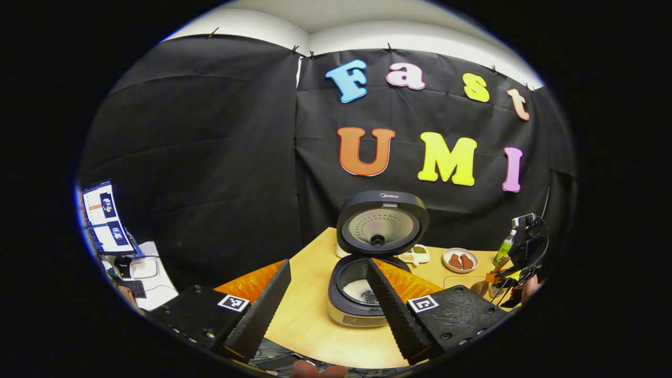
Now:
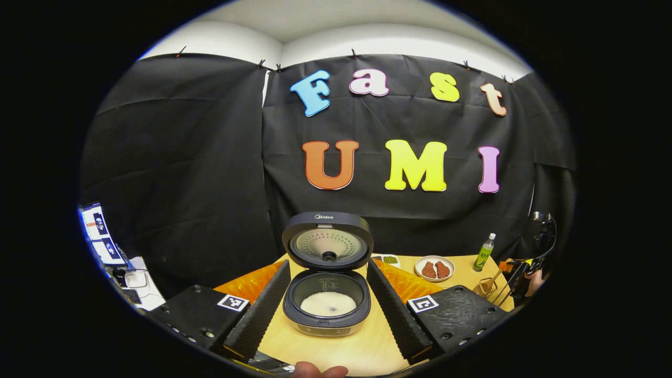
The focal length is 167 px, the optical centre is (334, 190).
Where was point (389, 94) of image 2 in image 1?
[425, 89]
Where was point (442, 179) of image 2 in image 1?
[471, 174]
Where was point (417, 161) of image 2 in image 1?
[449, 154]
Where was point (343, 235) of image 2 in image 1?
[401, 217]
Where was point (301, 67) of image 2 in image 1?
[336, 56]
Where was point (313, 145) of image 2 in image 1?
[349, 130]
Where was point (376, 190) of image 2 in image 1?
[408, 180]
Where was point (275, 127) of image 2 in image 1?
[309, 111]
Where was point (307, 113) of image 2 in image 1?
[343, 100]
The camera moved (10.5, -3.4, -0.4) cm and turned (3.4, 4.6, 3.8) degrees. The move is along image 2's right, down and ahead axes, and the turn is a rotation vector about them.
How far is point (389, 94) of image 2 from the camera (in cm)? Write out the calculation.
Match in image 1: (425, 89)
Lens distortion: too large to triangulate
Depth by eye ≈ 73.2 cm
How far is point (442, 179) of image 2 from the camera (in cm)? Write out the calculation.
Match in image 1: (471, 174)
Lens distortion: too large to triangulate
Depth by eye ≈ 72.4 cm
